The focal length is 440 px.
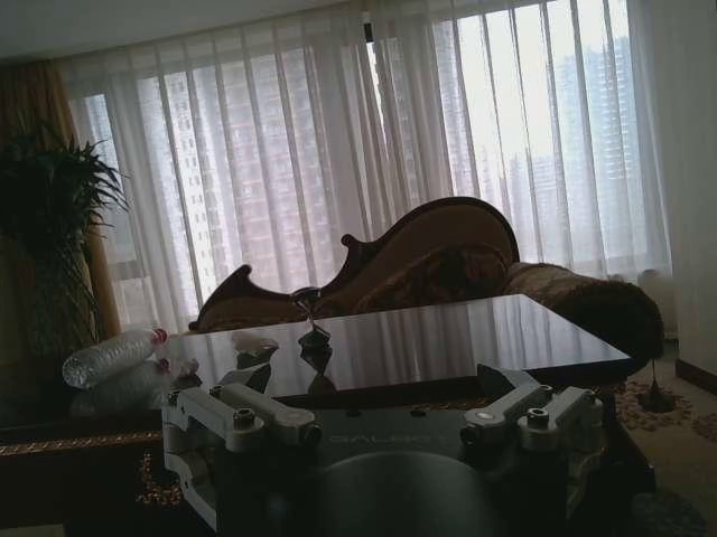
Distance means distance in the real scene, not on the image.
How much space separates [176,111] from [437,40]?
1.706m

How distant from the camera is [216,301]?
227.0 cm

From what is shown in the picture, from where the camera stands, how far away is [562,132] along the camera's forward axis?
8.695 ft

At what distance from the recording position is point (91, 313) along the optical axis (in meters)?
2.348

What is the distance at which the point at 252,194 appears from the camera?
2822 mm

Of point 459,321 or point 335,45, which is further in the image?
point 335,45

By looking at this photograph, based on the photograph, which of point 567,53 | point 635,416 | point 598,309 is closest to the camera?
point 598,309

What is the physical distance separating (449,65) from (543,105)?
0.624 metres

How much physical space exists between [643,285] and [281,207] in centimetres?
232.4

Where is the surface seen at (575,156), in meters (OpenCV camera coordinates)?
(1.349, -0.699, 2.656)

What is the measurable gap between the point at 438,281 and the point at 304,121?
1.474 metres

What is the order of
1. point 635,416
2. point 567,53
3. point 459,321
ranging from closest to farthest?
point 459,321 → point 635,416 → point 567,53

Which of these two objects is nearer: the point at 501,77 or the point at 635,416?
the point at 635,416

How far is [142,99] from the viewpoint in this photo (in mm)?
2819

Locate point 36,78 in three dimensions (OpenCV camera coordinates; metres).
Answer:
(-1.992, -1.202, 2.715)

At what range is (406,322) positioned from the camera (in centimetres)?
80.7

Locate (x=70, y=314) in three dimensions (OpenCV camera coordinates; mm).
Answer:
(-1471, 232, 2242)

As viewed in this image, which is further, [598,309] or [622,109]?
[622,109]

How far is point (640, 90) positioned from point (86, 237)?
11.650ft

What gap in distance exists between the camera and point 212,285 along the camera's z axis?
9.487ft

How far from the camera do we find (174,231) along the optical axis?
2892 millimetres

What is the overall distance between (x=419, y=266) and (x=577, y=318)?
0.781 metres

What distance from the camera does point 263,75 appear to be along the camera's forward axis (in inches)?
107.98
